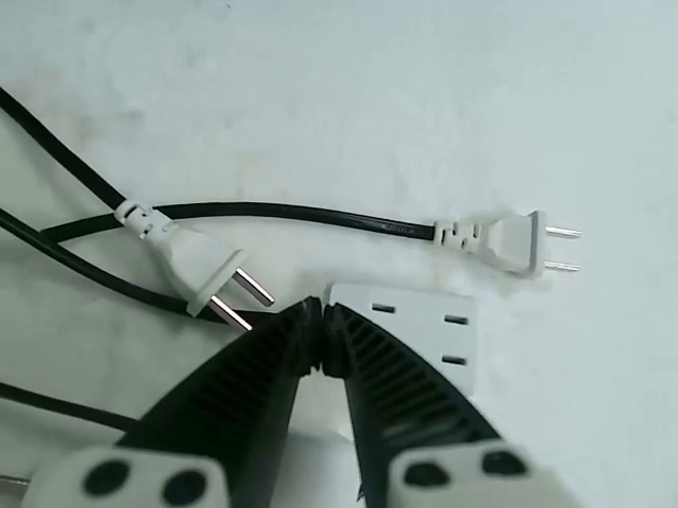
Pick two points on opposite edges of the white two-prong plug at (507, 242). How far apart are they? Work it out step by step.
True size: about 2.1 cm
Endpoints: (505, 215), (511, 273)
Apparent size = sqrt((511 - 505)^2 + (273 - 215)^2) = 58 px
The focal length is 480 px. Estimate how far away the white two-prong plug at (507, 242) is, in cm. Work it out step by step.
Depth = focal length * true size / apparent size = 480 * 2.1 / 58 = 17.4 cm
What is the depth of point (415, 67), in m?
0.195
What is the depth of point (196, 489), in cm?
7.1
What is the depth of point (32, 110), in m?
0.163
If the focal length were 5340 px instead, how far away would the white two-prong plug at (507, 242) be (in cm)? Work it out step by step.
Depth = focal length * true size / apparent size = 5340 * 2.1 / 58 = 193.3 cm
